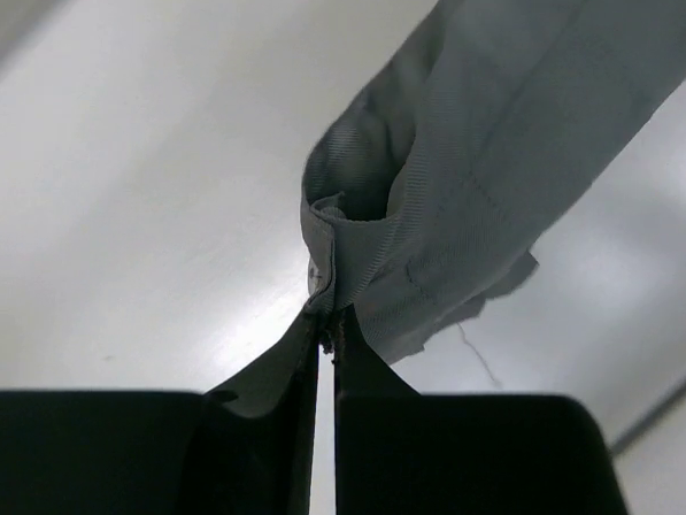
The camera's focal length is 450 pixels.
Does the spot at pixel 302,320 fall at a range of less than 94 millimetres from the camera? Answer: No
Less than 330 millimetres from the camera: is that where the spot at pixel 32,145 is? Answer: No
What depth does the camera see the spot at pixel 45,37 at? Answer: 451 millimetres
Need depth of the spot at pixel 249,72 from the camera. Answer: 442 millimetres
What's the z-distance of the spot at pixel 645,212 from the camera? Answer: 430 millimetres
From the camera, how far is the spot at pixel 91,162? Answer: 456 millimetres
What distance separates the spot at pixel 522,340 from the camera? Answer: 444 millimetres
How far does the spot at pixel 302,320 sit from the spot at pixel 45,37? Answer: 497 millimetres
